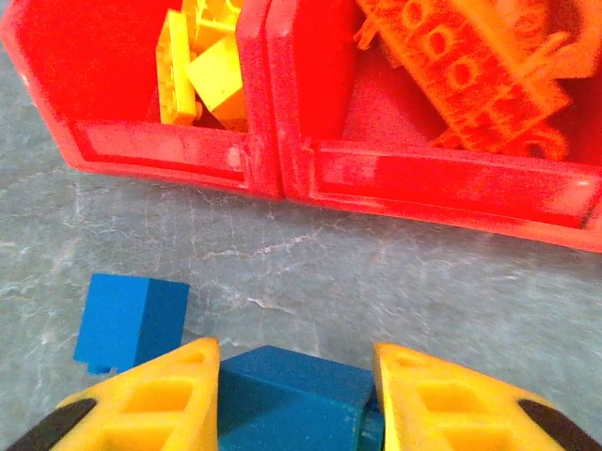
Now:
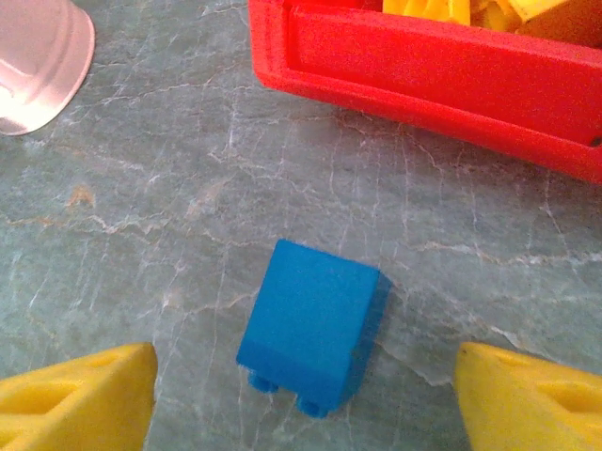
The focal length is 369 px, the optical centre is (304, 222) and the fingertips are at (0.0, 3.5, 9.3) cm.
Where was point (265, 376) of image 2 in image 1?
[92, 362]
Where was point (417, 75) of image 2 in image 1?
[169, 155]
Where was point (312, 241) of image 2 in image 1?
[139, 269]
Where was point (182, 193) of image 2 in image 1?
[47, 256]
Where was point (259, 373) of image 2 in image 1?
[89, 362]
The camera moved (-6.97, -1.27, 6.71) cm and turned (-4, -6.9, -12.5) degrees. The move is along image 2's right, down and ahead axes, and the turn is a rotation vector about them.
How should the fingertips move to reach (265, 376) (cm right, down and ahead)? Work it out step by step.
Same point in image 1: (92, 362)
Lens distortion: small
Without the rotation = (92, 362) rotated by (4, 6.9, 12.5) degrees = (131, 286)
Shift in x = 131 - 265 = -134 px
Pixels from centre = 131 - 304 = -173 px
Depth = (focal length * move right - pixels from centre * move ahead) / shift = (369 * (-6.97) - (-173) * 6.71) / (-134) = (-2571.93 - (-1160.83)) / (-134) = -1411.1 / (-134) = 10.5 cm
Right of the camera = (x - centre x) * depth / focal length = (265 - 304) * 10.5 / 369 = -1.1 cm
Down from the camera = (y - centre y) * depth / focal length = (376 - 222) * 10.5 / 369 = 4.4 cm
From the fingertips = (right, down, depth) - fingertips = (-1.1, 4.4, 10.5) - (0.0, 3.5, 9.3) = (-1.1, 0.9, 1.2) cm
If I closed now, would that point be between the fingertips? maybe
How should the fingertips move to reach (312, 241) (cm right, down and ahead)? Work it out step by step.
Same point in image 1: (139, 269)
Lens distortion: small
Without the rotation = (139, 269) rotated by (4, 6.9, 12.5) degrees = (187, 211)
Shift in x = 187 - 312 = -125 px
Pixels from centre = 187 - 304 = -117 px
Depth = (focal length * move right - pixels from centre * move ahead) / shift = (369 * (-6.97) - (-117) * 6.71) / (-125) = (-2571.93 - (-785.07)) / (-125) = -1786.86 / (-125) = 14.3 cm
Right of the camera = (x - centre x) * depth / focal length = (312 - 304) * 14.3 / 369 = 0.3 cm
Down from the camera = (y - centre y) * depth / focal length = (241 - 222) * 14.3 / 369 = 0.7 cm
From the fingertips = (right, down, depth) - fingertips = (0.3, 0.7, 14.3) - (0.0, 3.5, 9.3) = (0.3, -2.8, 5.0) cm
If I closed now, would that point be between the fingertips? no
